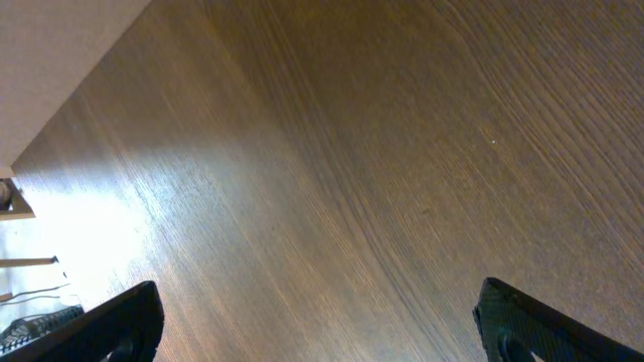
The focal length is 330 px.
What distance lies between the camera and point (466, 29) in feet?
0.903

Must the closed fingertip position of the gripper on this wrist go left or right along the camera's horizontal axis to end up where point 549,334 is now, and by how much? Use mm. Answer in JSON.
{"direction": "right", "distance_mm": 47}

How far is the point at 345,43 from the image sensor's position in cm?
30.9

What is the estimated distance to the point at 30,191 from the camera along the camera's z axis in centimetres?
46.4

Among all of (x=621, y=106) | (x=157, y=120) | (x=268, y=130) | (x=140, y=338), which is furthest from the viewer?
(x=157, y=120)

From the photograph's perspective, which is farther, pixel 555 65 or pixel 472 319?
pixel 472 319

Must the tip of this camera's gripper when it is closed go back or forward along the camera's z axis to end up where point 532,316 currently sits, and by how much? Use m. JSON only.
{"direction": "back", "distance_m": 0.024}

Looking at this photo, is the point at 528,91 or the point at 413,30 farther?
the point at 413,30

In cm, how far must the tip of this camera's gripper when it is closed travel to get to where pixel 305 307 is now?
25.9

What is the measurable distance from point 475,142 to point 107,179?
16.92 inches

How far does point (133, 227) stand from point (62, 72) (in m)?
0.207

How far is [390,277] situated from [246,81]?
245mm

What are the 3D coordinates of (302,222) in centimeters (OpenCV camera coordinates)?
(-2.1, 4.1, 33.1)

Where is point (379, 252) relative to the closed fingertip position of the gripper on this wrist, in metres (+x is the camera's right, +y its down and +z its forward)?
(0.054, 0.033, 0.212)

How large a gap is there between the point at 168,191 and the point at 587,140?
41.2 centimetres

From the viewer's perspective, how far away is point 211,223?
0.366 m

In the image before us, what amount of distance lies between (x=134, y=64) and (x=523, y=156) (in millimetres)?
428

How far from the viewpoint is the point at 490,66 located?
10.66 inches

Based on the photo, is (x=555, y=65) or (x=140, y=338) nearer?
(x=140, y=338)

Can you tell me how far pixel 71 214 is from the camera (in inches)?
17.30

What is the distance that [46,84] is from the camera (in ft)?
1.297

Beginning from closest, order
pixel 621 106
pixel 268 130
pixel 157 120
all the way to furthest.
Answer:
1. pixel 621 106
2. pixel 268 130
3. pixel 157 120

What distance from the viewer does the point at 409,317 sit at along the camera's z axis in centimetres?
30.2

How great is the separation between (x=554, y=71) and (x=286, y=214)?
0.869 ft

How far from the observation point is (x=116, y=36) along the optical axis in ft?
1.288

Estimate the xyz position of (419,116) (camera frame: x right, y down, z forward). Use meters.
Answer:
(0.085, -0.059, 0.291)

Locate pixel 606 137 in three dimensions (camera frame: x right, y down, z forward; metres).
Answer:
(0.217, -0.034, 0.248)
